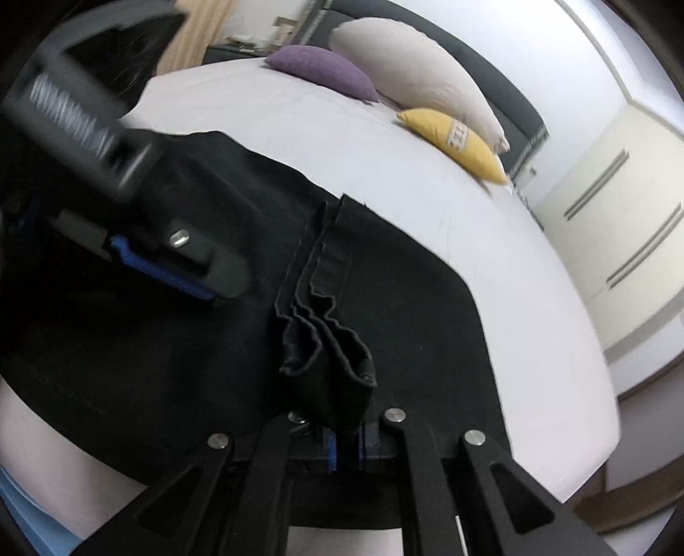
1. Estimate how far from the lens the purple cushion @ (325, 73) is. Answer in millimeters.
640 mm
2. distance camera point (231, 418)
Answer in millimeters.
106 mm
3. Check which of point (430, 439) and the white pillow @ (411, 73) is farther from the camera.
the white pillow @ (411, 73)
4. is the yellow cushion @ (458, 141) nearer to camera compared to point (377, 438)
no
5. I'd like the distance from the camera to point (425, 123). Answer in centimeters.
69.6 cm
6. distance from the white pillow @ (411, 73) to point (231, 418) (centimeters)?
125.8 cm
